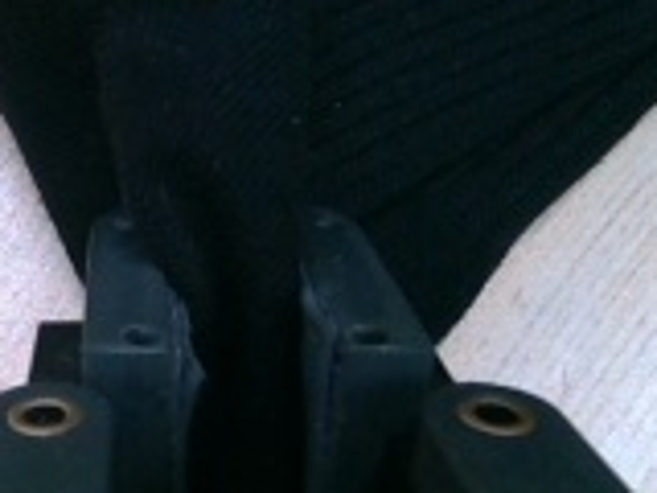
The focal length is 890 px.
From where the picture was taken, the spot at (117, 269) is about 8.5 cm away.
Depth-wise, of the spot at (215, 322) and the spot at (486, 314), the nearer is the spot at (215, 322).
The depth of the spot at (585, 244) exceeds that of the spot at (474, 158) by 2.5 cm.
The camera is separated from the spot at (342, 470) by 7.8 cm.
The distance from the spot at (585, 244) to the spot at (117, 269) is 7.5 cm.
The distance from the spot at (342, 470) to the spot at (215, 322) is 1.8 cm.
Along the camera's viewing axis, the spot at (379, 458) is 7.7 cm out.
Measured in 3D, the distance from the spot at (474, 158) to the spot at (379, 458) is 4.6 cm.
